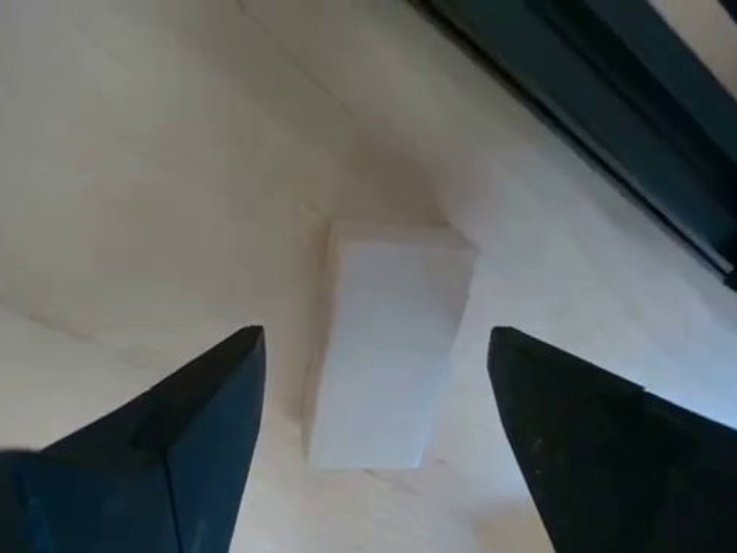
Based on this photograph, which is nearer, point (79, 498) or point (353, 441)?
point (79, 498)

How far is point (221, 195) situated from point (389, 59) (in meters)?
0.044

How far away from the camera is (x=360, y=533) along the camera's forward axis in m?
0.156

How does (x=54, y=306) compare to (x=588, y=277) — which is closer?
(x=54, y=306)

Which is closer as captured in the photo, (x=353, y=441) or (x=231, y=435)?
(x=231, y=435)

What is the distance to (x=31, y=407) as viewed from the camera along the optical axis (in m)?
0.116

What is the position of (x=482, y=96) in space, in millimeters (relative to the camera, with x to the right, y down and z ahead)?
(23, -37, 106)

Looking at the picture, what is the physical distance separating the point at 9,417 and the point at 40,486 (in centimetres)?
10.3

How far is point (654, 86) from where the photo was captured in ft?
0.324

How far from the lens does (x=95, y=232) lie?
0.101 m

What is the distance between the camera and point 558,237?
124 mm

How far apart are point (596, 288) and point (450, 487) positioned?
73mm

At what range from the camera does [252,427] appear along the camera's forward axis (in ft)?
0.320

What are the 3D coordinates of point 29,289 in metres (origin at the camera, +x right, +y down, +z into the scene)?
(-0.075, 0.003, 0.103)

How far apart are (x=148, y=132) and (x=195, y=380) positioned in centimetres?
5.1

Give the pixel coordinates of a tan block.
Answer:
[381, 344]

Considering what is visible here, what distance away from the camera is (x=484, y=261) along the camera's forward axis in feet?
0.405

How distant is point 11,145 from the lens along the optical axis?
3.58 inches
